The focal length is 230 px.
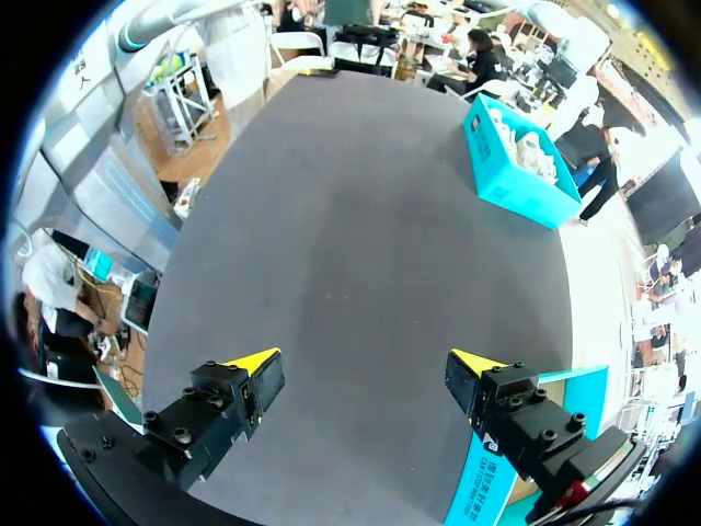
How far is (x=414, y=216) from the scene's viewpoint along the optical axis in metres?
0.451

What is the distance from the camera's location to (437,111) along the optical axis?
25.02 inches

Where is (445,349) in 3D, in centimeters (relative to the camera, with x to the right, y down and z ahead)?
(13.7, 13.8, 36.7)

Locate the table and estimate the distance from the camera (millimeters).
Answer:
[362,219], 431 millimeters

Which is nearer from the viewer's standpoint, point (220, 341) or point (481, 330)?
point (220, 341)

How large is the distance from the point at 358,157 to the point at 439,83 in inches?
73.77

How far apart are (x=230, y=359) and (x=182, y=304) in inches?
5.71

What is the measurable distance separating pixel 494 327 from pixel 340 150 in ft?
1.680

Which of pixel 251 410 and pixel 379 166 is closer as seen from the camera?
pixel 251 410

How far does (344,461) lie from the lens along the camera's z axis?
277 mm

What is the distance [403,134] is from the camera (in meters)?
0.549

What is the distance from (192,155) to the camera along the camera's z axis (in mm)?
1353

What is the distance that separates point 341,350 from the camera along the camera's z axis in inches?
13.61

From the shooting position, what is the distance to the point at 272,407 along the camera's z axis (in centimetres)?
29.6

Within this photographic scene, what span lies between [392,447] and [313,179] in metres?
0.531

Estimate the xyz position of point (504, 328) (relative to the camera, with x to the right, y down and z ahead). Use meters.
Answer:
(0.279, 0.118, 0.395)

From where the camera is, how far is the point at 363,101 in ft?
1.946

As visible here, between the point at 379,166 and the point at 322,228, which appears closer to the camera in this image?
the point at 322,228
